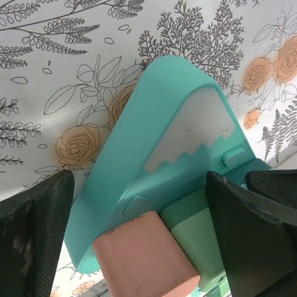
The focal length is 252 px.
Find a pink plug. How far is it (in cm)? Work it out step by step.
Position in the image: (145, 261)
Opposite edges: (107, 283), (180, 248)
Span in the image = √((180 − 107)² + (283 − 248)²) = 81 px
Actual span ≈ 3.9 cm
Distance = focal length × actual span ÷ span in the image = 252 × 3.9 ÷ 81 = 12.1 cm
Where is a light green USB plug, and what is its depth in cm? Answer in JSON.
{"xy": [193, 236], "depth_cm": 12.8}
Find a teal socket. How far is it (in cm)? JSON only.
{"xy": [125, 156], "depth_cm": 12.4}
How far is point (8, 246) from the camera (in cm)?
7.7
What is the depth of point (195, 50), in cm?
15.7
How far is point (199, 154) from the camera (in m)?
0.133
